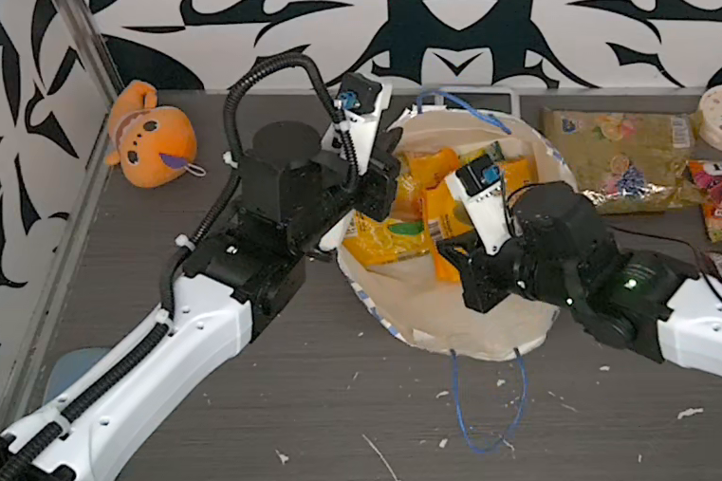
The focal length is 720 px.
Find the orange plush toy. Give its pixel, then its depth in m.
(153, 141), 1.052 m
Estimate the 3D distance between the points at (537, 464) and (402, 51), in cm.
68.2
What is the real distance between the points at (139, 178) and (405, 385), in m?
0.498
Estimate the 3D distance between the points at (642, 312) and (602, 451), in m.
0.370
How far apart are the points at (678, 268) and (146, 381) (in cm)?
41.6
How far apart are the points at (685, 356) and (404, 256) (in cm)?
49.8
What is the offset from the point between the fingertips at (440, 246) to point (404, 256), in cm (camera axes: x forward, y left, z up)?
20.1, 4.7, -3.7
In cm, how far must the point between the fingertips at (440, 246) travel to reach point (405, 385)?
22.0
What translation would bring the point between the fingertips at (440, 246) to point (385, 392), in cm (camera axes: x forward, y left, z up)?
10.5, 6.8, -19.6
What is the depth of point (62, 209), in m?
1.133
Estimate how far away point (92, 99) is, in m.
1.231
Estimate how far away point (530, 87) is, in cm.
125.1
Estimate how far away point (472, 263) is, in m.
0.694
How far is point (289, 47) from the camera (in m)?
1.215
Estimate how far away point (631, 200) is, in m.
1.036
